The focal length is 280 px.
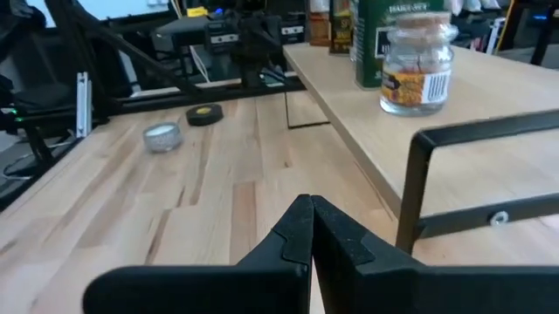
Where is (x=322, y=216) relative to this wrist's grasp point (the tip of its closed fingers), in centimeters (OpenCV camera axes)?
(0.1, -0.1, -2.5)

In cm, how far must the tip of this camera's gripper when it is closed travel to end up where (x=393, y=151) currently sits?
6.8

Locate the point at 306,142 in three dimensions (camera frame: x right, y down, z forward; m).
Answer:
(0.035, -0.026, 0.472)

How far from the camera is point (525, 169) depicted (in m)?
0.121

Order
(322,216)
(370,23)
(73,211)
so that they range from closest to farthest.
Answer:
(322,216), (370,23), (73,211)

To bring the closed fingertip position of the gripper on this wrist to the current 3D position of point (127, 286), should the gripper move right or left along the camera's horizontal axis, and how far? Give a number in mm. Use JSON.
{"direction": "left", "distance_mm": 30}

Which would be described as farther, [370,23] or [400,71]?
[370,23]

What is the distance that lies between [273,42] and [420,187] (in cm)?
39.9

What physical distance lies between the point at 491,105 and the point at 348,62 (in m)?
0.169

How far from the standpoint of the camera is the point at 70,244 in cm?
31.7

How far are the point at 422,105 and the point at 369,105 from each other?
40 millimetres

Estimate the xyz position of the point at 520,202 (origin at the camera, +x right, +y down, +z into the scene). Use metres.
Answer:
(0.091, 0.017, 0.109)

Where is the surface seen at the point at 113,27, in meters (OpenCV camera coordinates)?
(-1.556, -1.184, 2.524)

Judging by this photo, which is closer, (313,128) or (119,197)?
(119,197)

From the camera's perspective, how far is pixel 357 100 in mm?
219

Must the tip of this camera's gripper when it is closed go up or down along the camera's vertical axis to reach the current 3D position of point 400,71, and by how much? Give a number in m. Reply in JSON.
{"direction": "up", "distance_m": 0.072}

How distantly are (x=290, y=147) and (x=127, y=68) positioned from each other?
122.46 inches

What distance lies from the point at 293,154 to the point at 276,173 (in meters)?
0.054

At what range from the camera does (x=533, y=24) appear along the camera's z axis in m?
3.419

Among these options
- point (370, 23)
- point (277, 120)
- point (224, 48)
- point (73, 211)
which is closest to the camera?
point (370, 23)

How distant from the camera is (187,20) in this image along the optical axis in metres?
1.122

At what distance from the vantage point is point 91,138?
577 mm

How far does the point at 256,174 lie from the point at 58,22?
532mm

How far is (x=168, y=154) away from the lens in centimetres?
48.0

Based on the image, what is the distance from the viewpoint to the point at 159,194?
1.257 ft

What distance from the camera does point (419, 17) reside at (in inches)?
6.36
